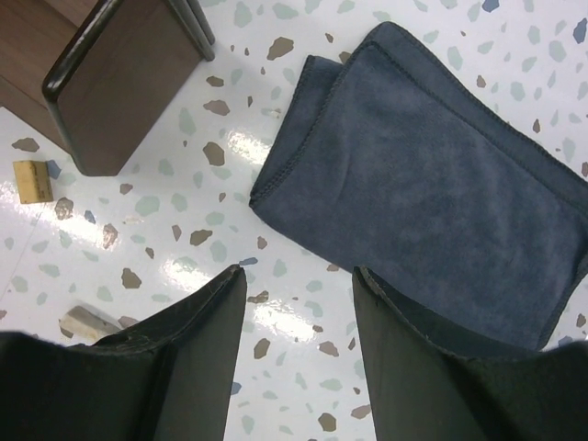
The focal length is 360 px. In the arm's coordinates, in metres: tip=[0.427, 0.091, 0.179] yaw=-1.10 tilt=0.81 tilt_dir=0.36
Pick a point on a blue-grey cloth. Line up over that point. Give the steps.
Blue-grey cloth: at (392, 175)
Going straight down, the gripper lands at: (277, 233)
Offset right in the picture: about 0.098 m
Offset up in the picture: about 0.050 m
Picture right, in the arm's axes = (cos(yaw), sin(yaw)) = (cos(-1.10), sin(-1.10)) = (0.454, -0.891)
Picture up, in the arm's axes = (-sin(yaw), cos(yaw)) = (0.891, 0.454)
Move = offset right * picture right + offset up * picture up = 0.098 * (0.454, -0.891) + 0.050 * (0.891, 0.454) = (0.089, -0.065) m
Goal = tip + move = (0.427, 0.091) + (0.089, -0.065) = (0.516, 0.026) m
Distance to move = sqrt(0.089^2 + (-0.065)^2) = 0.110 m
Lined up before the move (within 0.02 m)? 0.110 >= 0.02, so no
